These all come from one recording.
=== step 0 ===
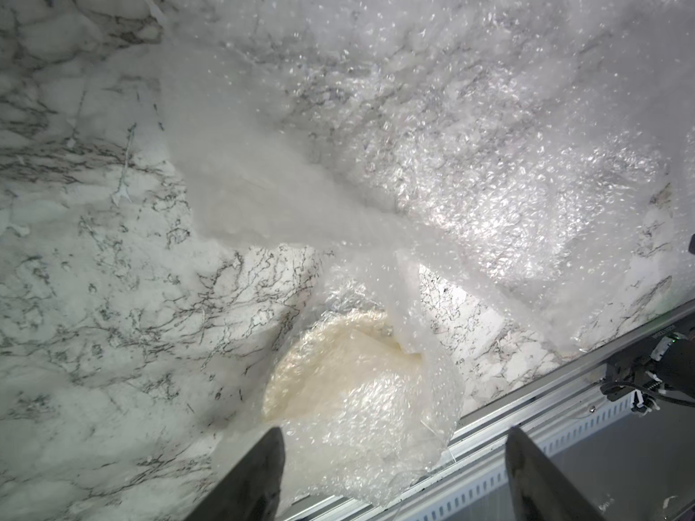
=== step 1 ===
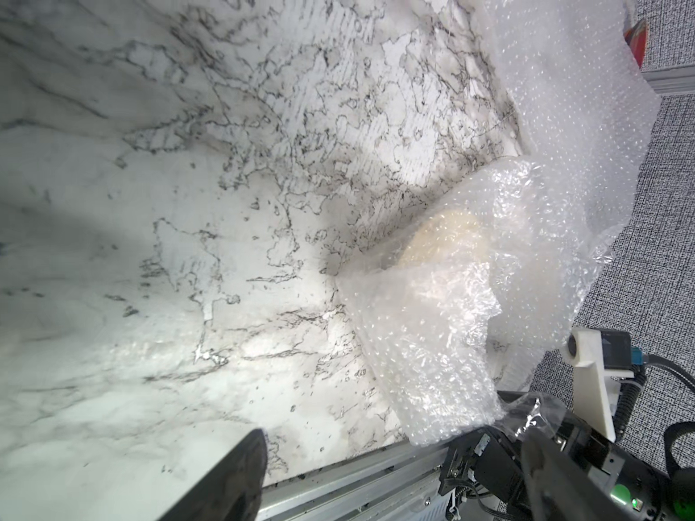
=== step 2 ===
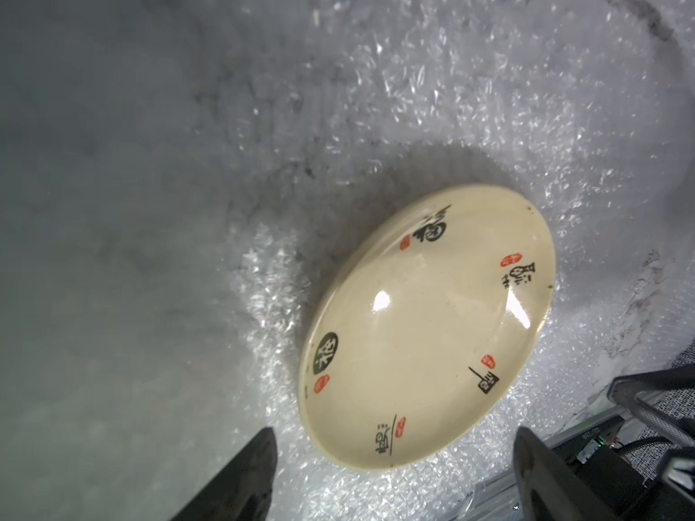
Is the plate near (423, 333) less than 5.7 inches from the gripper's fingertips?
Yes
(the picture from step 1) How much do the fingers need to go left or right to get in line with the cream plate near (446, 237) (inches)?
1.6 inches right
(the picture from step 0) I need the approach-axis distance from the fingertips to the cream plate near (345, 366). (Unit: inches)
4.2 inches
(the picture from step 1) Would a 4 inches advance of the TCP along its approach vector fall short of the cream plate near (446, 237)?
Yes
